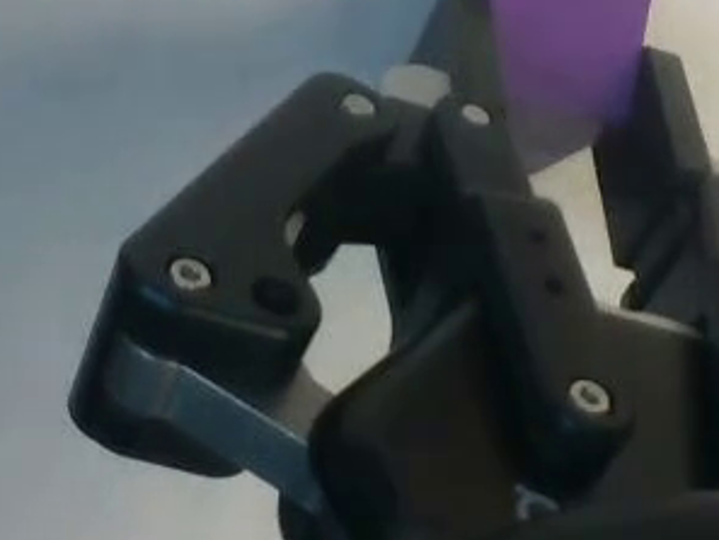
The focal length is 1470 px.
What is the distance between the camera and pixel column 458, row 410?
Close to 5.7 in.
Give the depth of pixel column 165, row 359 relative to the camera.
6.0 in, roughly.
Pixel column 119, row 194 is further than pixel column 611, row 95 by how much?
Depth difference is 2.0 in.
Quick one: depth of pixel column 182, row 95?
It's 11.2 in away.
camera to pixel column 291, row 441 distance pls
Around 5.9 in.
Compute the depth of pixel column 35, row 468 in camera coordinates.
It's 13.5 in away.
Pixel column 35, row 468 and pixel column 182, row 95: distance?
~4.2 in
